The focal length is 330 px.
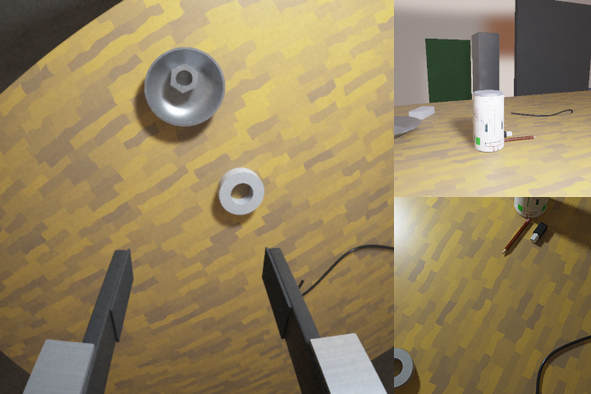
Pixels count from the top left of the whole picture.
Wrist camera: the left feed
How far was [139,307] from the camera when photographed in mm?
535

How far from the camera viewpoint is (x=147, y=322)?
55.1 cm

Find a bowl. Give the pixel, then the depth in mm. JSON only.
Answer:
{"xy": [189, 101], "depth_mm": 405}

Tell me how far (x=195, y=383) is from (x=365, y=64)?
2.277 ft

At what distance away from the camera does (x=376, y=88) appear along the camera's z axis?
0.419 m

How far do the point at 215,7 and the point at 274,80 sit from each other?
0.406 ft

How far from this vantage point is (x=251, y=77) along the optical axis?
1.319 ft

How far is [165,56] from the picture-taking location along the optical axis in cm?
36.5

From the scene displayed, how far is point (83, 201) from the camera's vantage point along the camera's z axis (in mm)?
449

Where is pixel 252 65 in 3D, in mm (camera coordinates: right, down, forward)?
(72, -172, 396)

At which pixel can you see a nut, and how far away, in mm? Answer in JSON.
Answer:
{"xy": [193, 78], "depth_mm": 377}

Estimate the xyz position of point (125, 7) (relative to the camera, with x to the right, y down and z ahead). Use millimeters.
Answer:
(-88, -237, 352)

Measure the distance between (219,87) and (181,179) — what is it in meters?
0.137

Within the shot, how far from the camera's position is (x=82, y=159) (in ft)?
1.394

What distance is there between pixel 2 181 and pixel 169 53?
304 millimetres

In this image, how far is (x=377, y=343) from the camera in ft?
2.167
